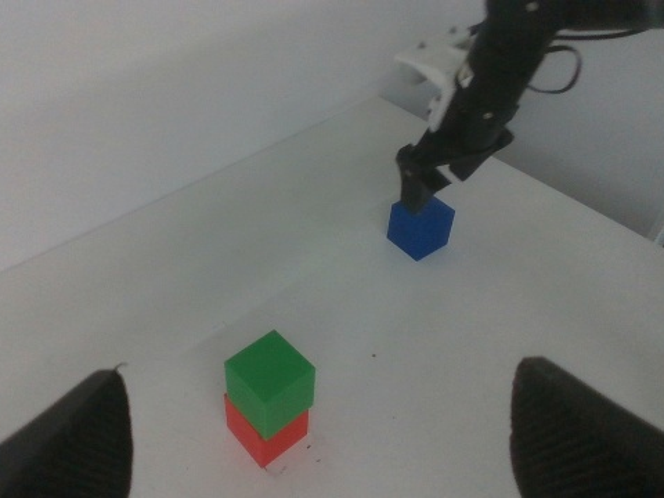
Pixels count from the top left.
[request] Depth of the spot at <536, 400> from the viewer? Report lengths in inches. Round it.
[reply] Roughly 4 inches
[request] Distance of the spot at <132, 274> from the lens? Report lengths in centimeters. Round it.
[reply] Roughly 67 centimeters
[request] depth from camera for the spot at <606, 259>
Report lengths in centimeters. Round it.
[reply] Roughly 70 centimeters
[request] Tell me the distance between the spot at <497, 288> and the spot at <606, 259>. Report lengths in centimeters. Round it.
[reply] Roughly 14 centimeters
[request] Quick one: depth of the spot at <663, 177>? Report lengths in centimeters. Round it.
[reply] Roughly 85 centimeters
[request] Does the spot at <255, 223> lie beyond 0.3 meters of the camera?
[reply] Yes
